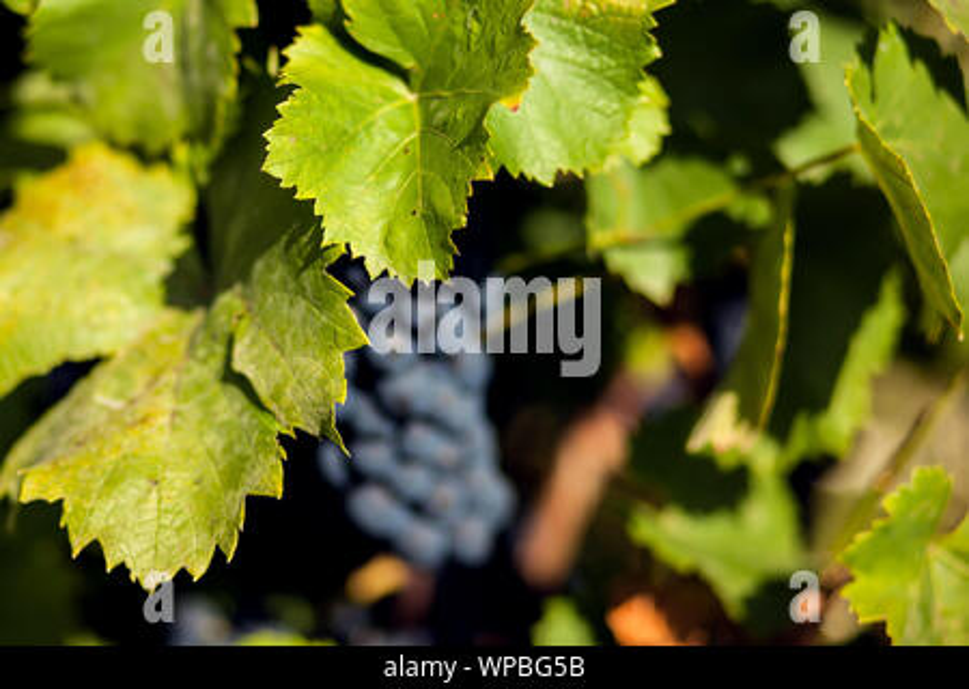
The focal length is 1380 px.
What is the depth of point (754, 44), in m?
0.558
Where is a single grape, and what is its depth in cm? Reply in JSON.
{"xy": [377, 511], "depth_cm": 52.9}
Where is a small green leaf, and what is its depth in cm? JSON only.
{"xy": [754, 352], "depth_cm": 50.8}
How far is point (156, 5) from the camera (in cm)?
47.6
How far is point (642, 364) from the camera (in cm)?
67.2
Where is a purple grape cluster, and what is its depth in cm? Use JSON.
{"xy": [420, 453], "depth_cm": 53.0}
